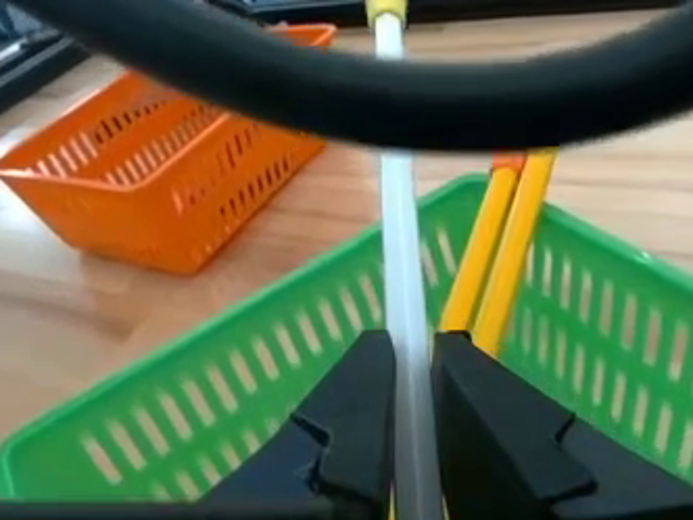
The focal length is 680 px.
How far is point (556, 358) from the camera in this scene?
194mm

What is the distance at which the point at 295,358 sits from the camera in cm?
19.4

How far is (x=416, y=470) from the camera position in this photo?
88mm

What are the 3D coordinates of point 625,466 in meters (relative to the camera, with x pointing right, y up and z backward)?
(0.027, -0.020, -0.064)

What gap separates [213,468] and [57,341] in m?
0.135

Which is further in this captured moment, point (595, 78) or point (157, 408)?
point (157, 408)

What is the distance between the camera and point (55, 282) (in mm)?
329

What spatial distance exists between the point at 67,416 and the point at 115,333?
0.384 feet

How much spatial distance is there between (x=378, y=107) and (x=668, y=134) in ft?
0.947

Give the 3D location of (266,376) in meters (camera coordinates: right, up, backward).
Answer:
(-0.022, -0.033, -0.191)

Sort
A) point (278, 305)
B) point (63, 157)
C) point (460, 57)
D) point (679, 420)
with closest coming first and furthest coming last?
point (679, 420) → point (278, 305) → point (63, 157) → point (460, 57)

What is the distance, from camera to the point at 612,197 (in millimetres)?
269

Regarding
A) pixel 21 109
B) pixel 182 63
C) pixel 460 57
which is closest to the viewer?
pixel 182 63

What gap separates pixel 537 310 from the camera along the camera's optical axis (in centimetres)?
19.5

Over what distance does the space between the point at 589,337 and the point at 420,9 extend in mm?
350

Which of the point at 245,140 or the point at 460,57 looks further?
the point at 460,57

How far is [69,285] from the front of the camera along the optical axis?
32.4 cm

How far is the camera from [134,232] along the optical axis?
0.954ft

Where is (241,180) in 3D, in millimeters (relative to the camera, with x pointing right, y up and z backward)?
(-48, 36, -310)

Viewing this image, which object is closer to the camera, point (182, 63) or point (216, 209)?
point (182, 63)

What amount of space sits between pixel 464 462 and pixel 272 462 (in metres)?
0.031

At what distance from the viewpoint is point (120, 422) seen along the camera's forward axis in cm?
17.6

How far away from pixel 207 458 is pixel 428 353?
0.106 meters
